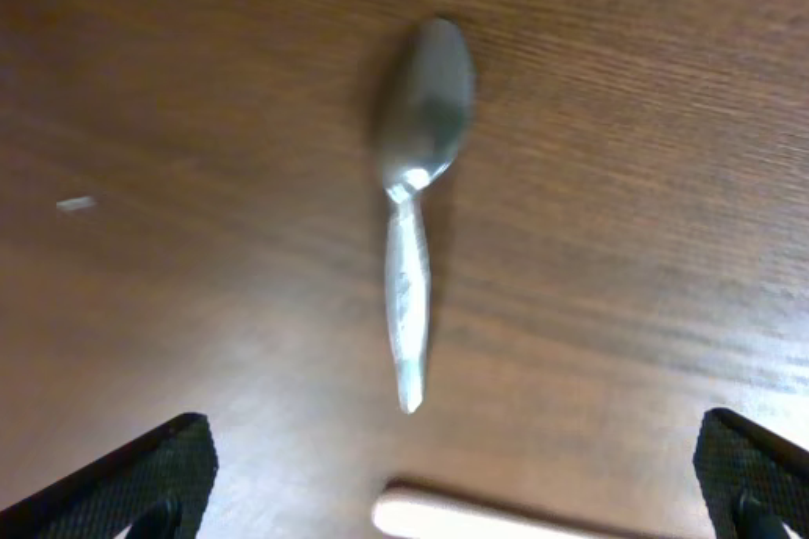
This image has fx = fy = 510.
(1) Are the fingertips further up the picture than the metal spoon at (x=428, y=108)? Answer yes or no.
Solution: No.
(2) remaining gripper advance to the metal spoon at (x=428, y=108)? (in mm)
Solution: 69 mm in the pointing direction.
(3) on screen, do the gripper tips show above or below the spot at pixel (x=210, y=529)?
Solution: The gripper tips appear above the spot at pixel (x=210, y=529) in the camera image.
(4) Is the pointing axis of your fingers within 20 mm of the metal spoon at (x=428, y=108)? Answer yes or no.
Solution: No
